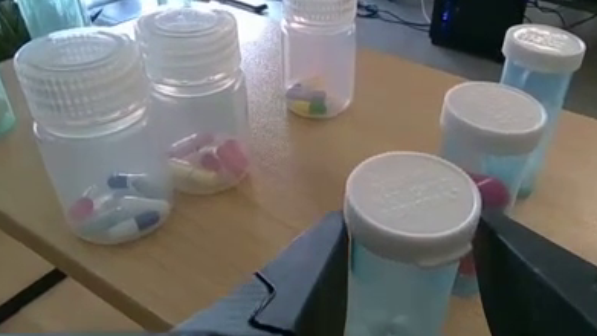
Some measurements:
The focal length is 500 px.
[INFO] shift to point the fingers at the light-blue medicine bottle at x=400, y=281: Left by 5 mm, down by 3 mm.
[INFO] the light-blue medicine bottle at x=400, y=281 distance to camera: 97 mm.
